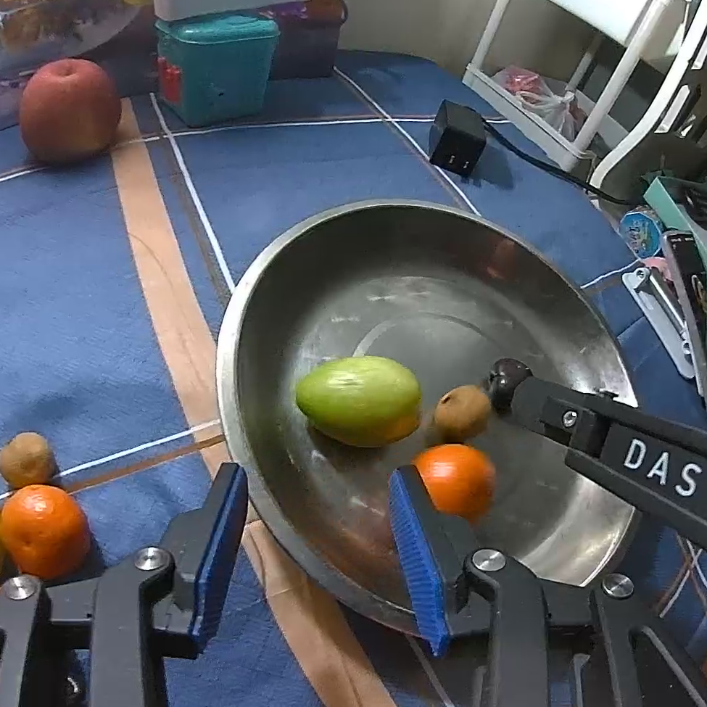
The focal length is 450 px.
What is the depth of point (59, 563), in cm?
13.1
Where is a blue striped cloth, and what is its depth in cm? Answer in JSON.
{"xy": [38, 300], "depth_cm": 20.2}
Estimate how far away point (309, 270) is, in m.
0.226
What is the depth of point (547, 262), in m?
0.251
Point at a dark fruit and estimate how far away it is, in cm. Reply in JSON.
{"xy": [509, 372], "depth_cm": 21.8}
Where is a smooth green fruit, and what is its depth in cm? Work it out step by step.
Location: (364, 402)
Edges: (296, 401), (420, 401)
Apparent span = 420 - 296 = 124 px
True span ≈ 5.3 cm
Distance from the camera = focal length · true span / apparent span = 450 · 5.3 / 124 = 19.2 cm
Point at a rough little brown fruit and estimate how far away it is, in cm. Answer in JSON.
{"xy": [25, 460], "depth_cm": 14.8}
